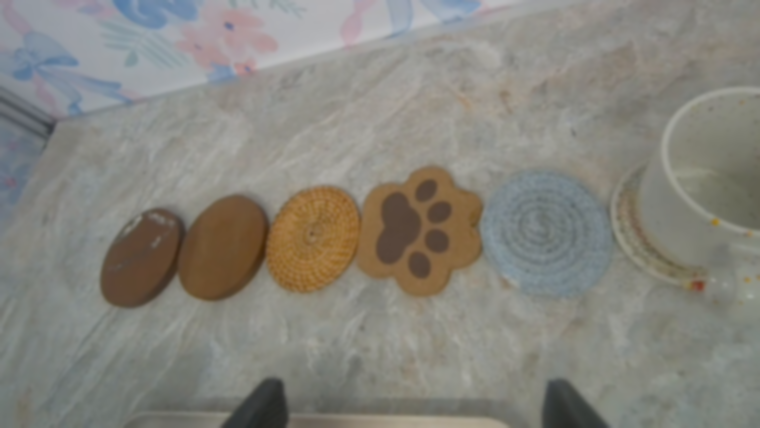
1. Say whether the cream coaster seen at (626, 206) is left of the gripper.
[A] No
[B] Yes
A
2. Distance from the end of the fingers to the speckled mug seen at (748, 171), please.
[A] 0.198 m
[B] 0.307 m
B
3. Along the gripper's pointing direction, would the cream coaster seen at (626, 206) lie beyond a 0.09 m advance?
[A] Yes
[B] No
A
